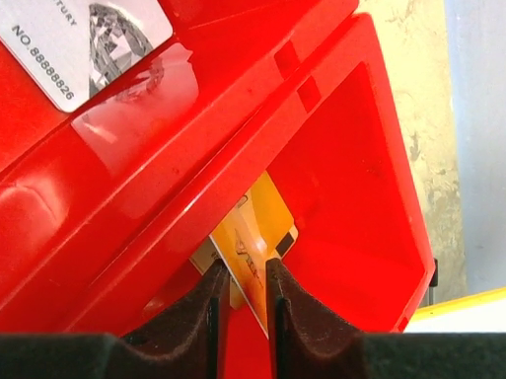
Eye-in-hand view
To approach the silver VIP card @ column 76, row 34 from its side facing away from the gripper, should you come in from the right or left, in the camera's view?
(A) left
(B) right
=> A
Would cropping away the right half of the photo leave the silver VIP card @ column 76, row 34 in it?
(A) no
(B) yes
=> B
